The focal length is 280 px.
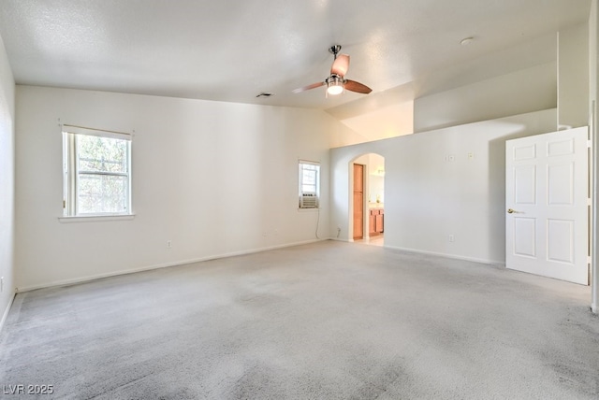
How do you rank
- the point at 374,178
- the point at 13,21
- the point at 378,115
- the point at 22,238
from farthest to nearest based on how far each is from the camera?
the point at 374,178
the point at 378,115
the point at 22,238
the point at 13,21

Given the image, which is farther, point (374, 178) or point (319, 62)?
point (374, 178)

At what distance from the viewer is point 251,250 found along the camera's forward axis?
5.70m

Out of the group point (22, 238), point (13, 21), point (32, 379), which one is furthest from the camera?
point (22, 238)

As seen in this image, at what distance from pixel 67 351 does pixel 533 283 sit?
503 centimetres

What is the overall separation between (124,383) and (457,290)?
3435 mm

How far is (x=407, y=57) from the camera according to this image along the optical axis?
400 centimetres

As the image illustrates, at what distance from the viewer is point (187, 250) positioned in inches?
189

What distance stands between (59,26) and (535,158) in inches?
227

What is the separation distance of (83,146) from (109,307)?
232 cm

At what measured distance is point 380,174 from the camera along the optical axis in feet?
29.3

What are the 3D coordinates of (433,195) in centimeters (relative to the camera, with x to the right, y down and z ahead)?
(266, -8, 548)

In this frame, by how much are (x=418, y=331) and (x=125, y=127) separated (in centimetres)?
457

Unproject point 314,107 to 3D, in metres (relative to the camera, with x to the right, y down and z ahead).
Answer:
(0.35, -2.23, 6.68)

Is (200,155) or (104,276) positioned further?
(200,155)

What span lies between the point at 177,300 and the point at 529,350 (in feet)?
10.6

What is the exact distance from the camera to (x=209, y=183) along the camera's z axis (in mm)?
5043

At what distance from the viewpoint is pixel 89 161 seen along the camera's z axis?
389 cm

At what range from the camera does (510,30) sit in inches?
135

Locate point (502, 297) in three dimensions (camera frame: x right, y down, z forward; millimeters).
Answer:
(2285, 1103, 3117)

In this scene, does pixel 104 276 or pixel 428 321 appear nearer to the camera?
pixel 428 321

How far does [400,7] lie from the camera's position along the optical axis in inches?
110

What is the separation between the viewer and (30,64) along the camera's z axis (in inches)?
115
